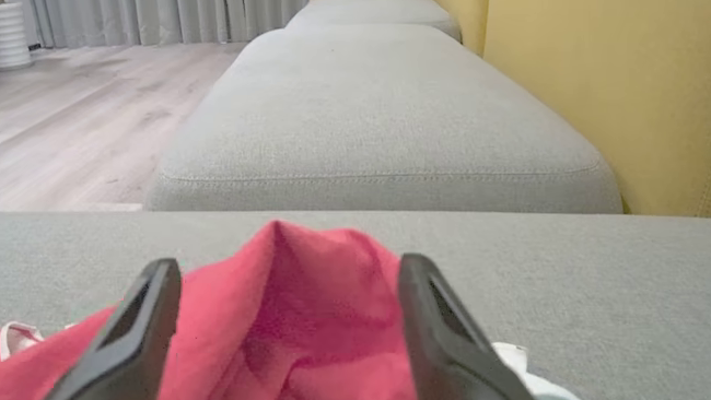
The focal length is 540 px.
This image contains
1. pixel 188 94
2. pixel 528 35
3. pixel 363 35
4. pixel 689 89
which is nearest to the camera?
pixel 689 89

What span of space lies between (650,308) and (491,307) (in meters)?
0.086

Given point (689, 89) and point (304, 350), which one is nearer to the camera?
point (304, 350)

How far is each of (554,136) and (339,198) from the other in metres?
0.276

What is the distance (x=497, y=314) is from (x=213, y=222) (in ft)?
0.716

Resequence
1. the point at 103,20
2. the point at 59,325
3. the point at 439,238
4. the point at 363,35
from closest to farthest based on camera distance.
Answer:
the point at 59,325 < the point at 439,238 < the point at 363,35 < the point at 103,20

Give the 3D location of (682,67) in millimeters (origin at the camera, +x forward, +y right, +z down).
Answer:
(588, 324, -132)

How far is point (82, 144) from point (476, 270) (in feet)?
5.619

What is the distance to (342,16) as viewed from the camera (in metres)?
1.842

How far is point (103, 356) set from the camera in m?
0.077

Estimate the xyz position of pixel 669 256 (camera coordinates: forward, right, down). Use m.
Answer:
(0.372, 0.201, 0.037)

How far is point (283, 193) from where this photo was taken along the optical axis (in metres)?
0.599

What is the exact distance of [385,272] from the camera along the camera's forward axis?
0.196m

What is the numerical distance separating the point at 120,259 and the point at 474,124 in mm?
475

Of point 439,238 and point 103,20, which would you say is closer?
point 439,238

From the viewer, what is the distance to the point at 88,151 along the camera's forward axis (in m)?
1.658

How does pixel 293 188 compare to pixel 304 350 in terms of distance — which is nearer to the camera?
pixel 304 350

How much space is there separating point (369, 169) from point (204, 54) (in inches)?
113.84

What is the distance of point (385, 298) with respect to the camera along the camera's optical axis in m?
0.193

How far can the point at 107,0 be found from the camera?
11.514ft

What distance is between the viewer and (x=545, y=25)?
102.9 cm

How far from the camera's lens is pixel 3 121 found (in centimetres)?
197.8

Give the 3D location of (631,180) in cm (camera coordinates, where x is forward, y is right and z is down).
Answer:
(65.8, 31.1, -2.1)
